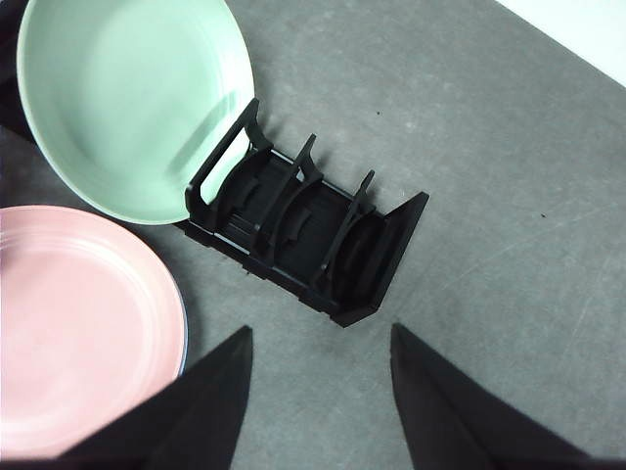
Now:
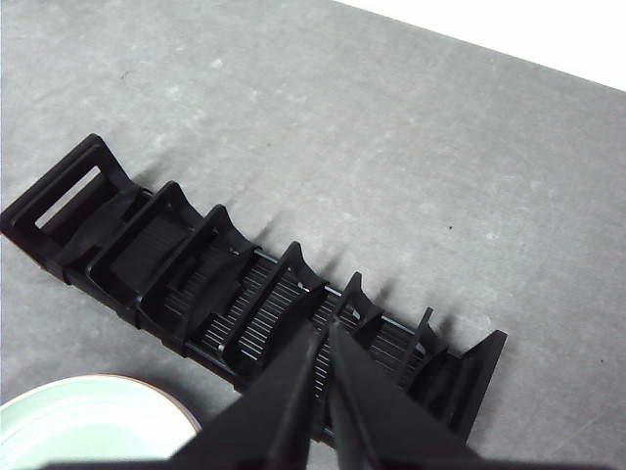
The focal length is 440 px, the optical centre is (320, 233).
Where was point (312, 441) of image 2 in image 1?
[257, 278]
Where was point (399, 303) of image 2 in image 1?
[333, 172]
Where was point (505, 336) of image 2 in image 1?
[427, 197]
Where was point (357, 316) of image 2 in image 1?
[301, 179]
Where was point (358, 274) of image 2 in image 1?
[311, 137]
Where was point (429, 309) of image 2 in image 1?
[372, 171]
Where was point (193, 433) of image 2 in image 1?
[153, 265]
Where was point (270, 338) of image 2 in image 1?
[223, 186]
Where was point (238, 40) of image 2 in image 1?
out of view
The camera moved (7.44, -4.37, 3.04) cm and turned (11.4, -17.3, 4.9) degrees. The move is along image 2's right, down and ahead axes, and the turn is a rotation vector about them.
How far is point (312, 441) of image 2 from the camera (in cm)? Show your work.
In image 1: (257, 278)
Lens distortion: small
With the camera's turn undone = (257, 278) rotated by (-11.4, 17.3, -4.9) degrees = (400, 370)
Parallax in x = 400 − 312 = 88 px
Pixels from centre = 400 − 320 = 80 px
Depth = (focal length × move right − pixels from centre × move ahead) ÷ parallax = (440 × 7.44 − 80 × 3.04) ÷ 88 = (3273.6 − 243.2) ÷ 88 = 3030.4 ÷ 88 = 34.4 cm
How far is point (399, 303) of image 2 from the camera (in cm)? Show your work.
In image 1: (333, 172)
Lens distortion: small
With the camera's turn undone = (333, 172) rotated by (-11.4, 17.3, -4.9) degrees = (469, 253)
Parallax in x = 469 − 399 = 70 px
Pixels from centre = 469 − 320 = 149 px
Depth = (focal length × move right − pixels from centre × move ahead) ÷ parallax = (440 × 7.44 − 149 × 3.04) ÷ 70 = (3273.6 − 452.96) ÷ 70 = 2820.64 ÷ 70 = 40.3 cm
